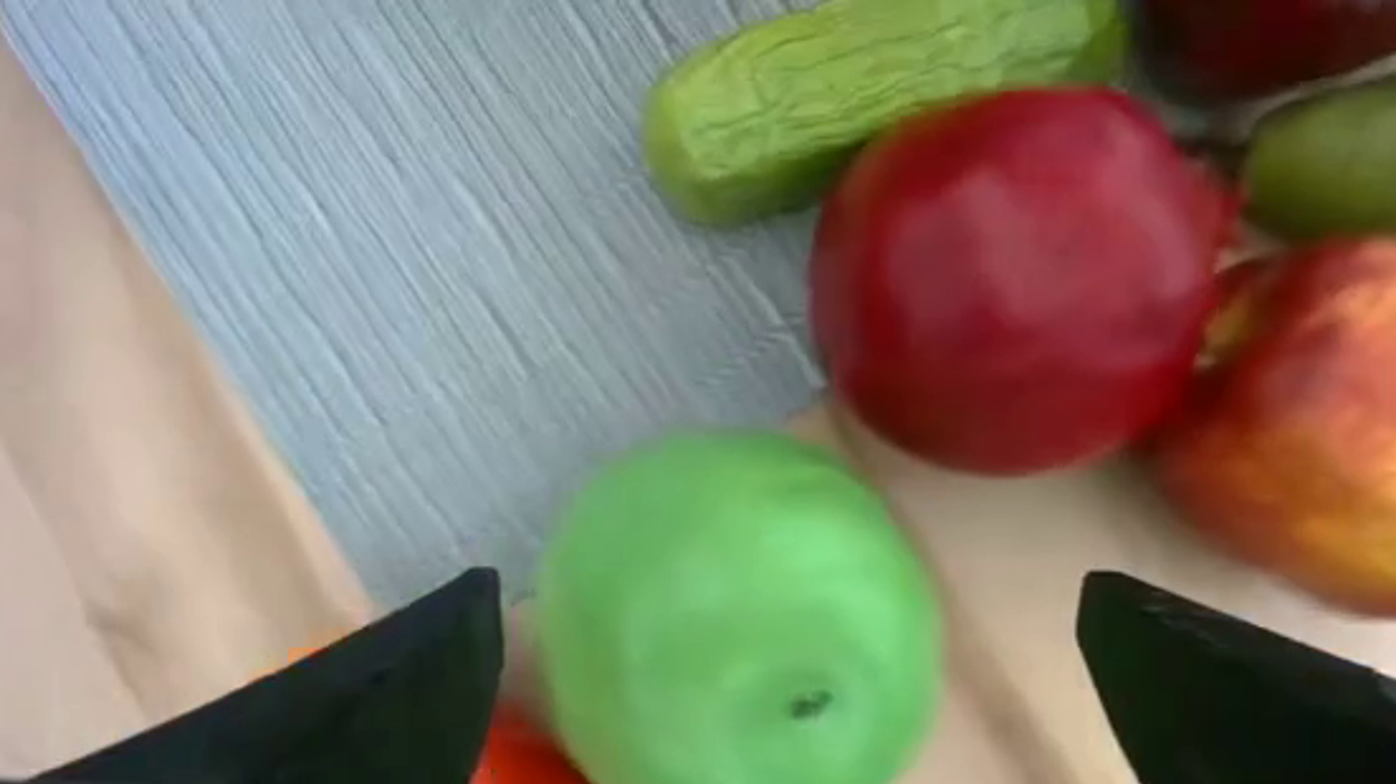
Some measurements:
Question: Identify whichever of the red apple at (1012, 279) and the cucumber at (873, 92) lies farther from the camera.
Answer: The cucumber

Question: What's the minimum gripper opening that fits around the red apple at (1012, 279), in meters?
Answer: Approx. 0.076 meters

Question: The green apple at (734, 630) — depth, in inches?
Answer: Approx. 5.4 inches

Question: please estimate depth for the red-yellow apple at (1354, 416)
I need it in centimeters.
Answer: Approx. 15.9 centimeters

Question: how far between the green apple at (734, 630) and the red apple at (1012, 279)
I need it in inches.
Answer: Approx. 3.2 inches

